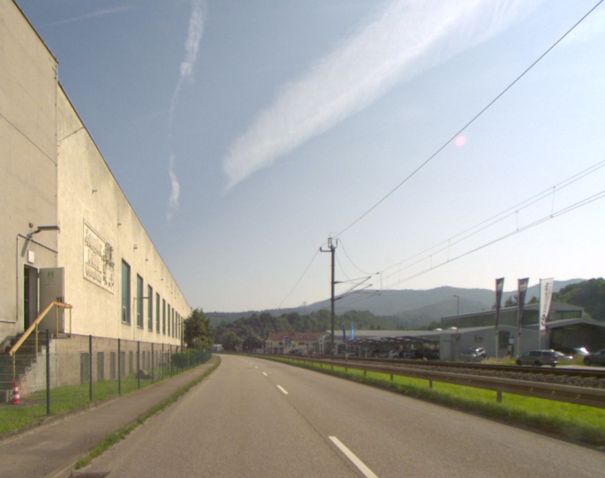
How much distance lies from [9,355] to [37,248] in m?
3.69

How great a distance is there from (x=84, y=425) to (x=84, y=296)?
435 inches

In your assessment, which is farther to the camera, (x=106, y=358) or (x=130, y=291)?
(x=130, y=291)

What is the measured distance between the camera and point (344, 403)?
13347 mm

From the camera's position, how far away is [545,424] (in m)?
8.51

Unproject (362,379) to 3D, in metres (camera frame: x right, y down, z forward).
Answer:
(2.64, 6.33, 20.65)

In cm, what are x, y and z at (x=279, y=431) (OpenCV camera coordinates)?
(-46, 383, 877)

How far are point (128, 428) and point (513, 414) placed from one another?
8.03 m

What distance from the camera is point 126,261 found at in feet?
93.9

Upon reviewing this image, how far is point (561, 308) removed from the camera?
251 feet

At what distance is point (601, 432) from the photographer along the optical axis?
787 cm

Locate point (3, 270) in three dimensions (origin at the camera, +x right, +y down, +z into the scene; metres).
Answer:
(-7.94, 0.72, 11.51)

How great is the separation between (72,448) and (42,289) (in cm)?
782

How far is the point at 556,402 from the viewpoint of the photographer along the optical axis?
8814mm

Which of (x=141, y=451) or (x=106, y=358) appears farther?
(x=106, y=358)

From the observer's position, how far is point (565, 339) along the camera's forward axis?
75159mm

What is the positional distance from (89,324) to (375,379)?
1288cm

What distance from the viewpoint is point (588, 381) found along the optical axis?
603 inches

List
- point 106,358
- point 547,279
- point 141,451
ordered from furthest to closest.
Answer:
point 547,279 → point 106,358 → point 141,451

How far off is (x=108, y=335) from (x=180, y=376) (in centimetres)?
559

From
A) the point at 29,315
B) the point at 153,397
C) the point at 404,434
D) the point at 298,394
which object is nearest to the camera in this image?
the point at 404,434

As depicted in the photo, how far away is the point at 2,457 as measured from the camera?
5.97 m
